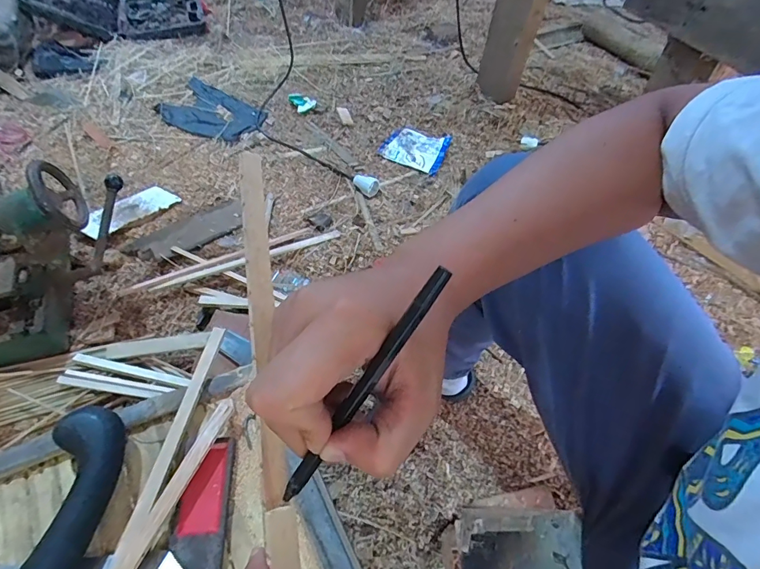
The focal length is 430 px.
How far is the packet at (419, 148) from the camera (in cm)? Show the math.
Endpoints: (381, 143), (441, 165)
Actual span ≈ 18.0 cm
Span in pixels = sqrt((441 - 381)^2 + (165 - 143)^2) = 64 px
Distance = focal length * actual span / span in pixels = 430 * 18.0 / 64 = 120.9 cm
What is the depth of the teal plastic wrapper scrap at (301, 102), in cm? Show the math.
Endpoints: (288, 97), (316, 106)
Actual span ≈ 9.3 cm
Span in pixels = sqrt((316 - 288)^2 + (106 - 97)^2) = 29 px
Distance = focal length * actual span / span in pixels = 430 * 9.3 / 29 = 137.9 cm
